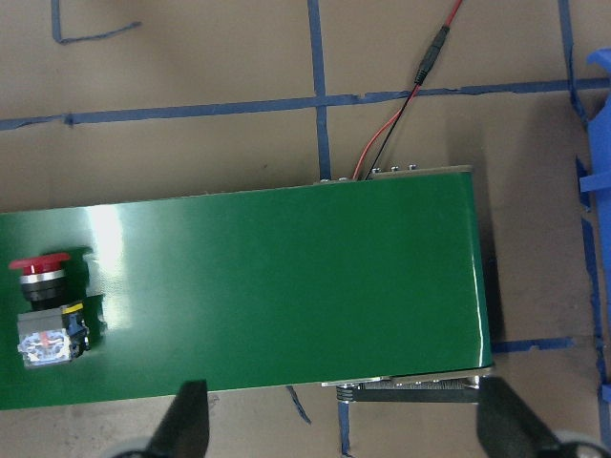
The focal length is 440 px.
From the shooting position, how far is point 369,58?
416mm

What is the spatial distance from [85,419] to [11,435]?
7.0 cm

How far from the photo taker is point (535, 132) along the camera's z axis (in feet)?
1.356

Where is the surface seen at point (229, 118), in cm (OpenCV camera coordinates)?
(-7.3, -10.3, 41.5)

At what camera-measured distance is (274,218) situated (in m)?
0.342

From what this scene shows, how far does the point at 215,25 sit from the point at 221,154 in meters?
0.122

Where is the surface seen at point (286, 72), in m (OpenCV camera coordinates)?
(-0.019, -0.146, 0.416)

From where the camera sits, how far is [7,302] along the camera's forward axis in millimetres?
344

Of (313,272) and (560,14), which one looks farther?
(560,14)

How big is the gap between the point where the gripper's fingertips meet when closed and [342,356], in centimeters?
18.3

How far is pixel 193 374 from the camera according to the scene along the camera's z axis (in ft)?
1.109

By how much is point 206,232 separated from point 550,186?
1.029 ft

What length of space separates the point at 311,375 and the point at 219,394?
4.59 inches

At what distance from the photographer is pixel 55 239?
344mm

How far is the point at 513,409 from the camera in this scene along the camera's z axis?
0.398ft

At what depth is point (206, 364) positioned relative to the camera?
1.110ft

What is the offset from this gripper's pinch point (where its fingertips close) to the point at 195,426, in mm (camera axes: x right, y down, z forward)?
(-45, 1, -29)

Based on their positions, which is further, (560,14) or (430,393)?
(560,14)

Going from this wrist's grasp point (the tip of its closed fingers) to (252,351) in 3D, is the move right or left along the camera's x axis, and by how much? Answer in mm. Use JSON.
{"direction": "left", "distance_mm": 54}

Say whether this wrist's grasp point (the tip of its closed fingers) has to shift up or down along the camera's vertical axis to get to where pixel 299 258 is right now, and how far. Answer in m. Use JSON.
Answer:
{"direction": "up", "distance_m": 0.035}

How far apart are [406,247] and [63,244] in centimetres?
26.5

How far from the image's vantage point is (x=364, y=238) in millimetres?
342

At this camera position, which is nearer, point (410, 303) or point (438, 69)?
point (410, 303)

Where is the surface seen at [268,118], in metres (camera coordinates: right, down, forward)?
(-0.036, -0.103, 0.415)

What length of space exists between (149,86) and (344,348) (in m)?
0.296
